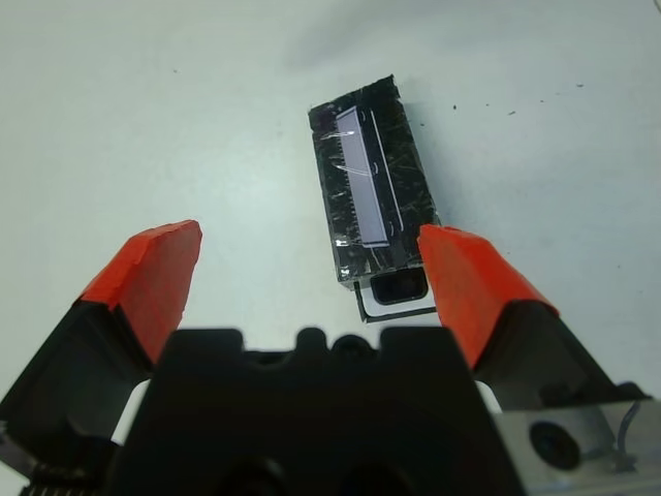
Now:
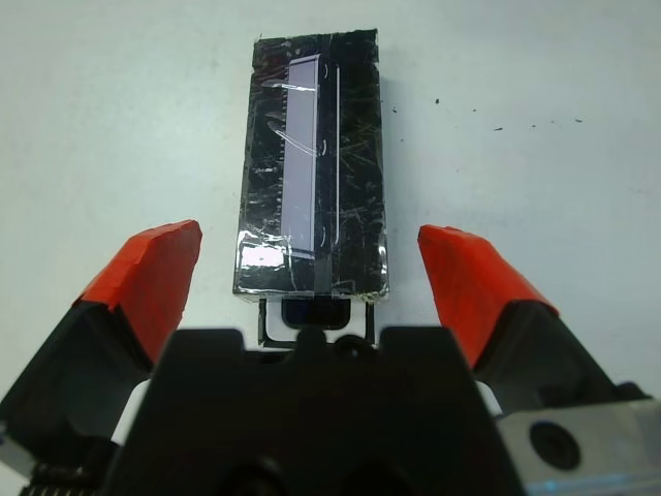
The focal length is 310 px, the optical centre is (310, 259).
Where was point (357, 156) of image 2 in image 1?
[401, 166]
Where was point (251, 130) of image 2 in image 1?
[321, 171]
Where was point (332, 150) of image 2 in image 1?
[382, 168]
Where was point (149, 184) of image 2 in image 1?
[254, 229]
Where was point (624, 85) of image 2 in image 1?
[610, 45]
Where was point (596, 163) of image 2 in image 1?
[605, 114]
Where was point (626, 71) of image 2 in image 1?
[609, 33]
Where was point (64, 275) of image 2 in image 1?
[209, 308]
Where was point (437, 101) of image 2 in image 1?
[455, 107]
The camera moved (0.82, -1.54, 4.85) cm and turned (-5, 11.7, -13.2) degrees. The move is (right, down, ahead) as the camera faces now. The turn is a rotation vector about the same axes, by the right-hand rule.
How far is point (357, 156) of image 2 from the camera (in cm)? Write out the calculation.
Match in image 1: (401, 166)
Lens distortion: small
Corrected for the turn = (401, 166) rotated by (5, -11.7, 13.2) degrees = (359, 157)
Parallax in x = 359 - 357 = 2 px, too small to triangulate
Depth ~ 12.4 cm
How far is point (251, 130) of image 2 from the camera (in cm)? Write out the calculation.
Match in image 1: (321, 171)
Lens distortion: small
Corrected for the turn = (321, 171) rotated by (5, -11.7, 13.2) degrees = (281, 138)
Parallax in x = 281 - 251 = 30 px
Pixels from centre = 281 - 310 = -29 px
Depth = (focal length * move right - pixels from centre * move ahead) / parallax = (310 * 0.82 - (-29) * 4.85) / 30 = (254.2 - (-140.65)) / 30 = 394.85 / 30 = 13.2 cm
